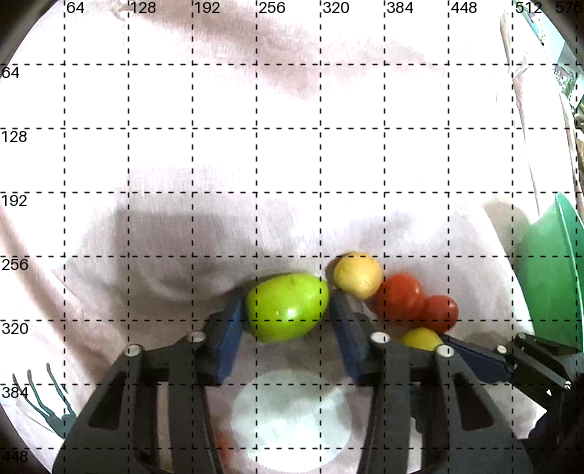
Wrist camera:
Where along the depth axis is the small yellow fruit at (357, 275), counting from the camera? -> 0.113 metres
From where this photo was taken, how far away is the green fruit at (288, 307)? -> 0.095 metres
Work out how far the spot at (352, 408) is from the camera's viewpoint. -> 0.097 metres
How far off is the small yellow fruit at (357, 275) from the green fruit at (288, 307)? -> 0.042 metres
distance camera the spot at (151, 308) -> 0.098 metres
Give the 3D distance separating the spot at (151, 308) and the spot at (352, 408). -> 0.124 metres
